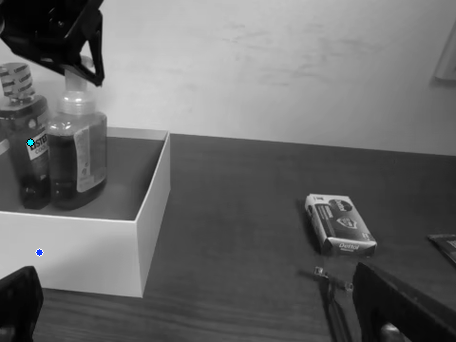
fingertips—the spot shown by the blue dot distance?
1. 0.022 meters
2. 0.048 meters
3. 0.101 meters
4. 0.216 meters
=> 4. 0.216 meters
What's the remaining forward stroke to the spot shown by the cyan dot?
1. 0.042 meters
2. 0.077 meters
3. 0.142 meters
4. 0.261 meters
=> 4. 0.261 meters
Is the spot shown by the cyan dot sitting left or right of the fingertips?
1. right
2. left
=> 2. left
